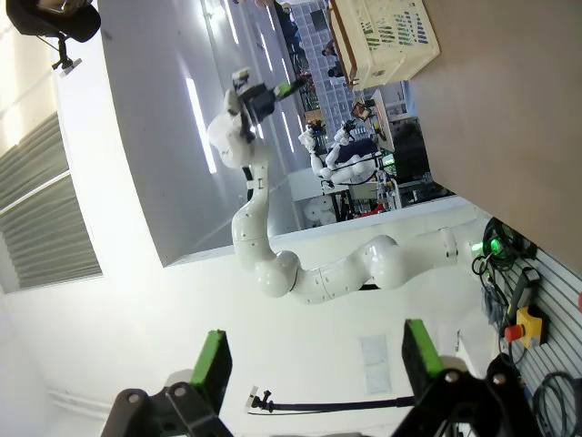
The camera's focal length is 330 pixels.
### Estimate the real-world distance between pixel (105,319) and pixel (122,179). Use m. Tell me briefly.
Roughly 1.21 meters.

### Which one is more in the foreground, pixel (352,21) or pixel (145,115)? Answer in a sentence.
Pretty sure it's pixel (352,21).

### depth of pixel (122,179)
Use m. Answer in a sentence.
It's 2.05 meters away.

### What depth does the camera see pixel (221,192) at (m)? Answer in a sentence.
That's 3.28 meters.

### Is pixel (105,319) farther from the camera than pixel (326,248), or is it the other way around? Answer in a sentence.
That would be pixel (105,319).

### How far is pixel (346,347) away from pixel (145,115) (m)? Answer in a sentence.
I get 2.24 meters.

### Give me the depth of pixel (346,347). Use m. Answer in a sentence.
It's 2.14 meters away.

